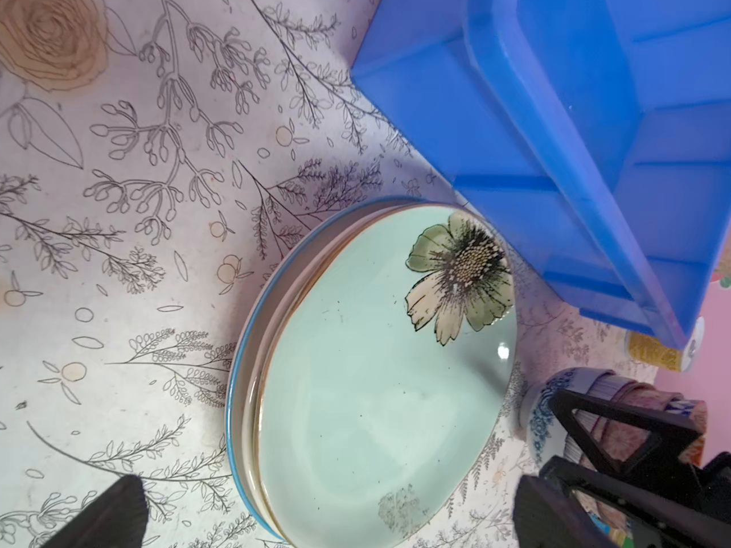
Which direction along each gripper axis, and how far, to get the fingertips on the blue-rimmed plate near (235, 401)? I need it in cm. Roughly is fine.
Left by 4cm, down by 4cm, forward by 7cm

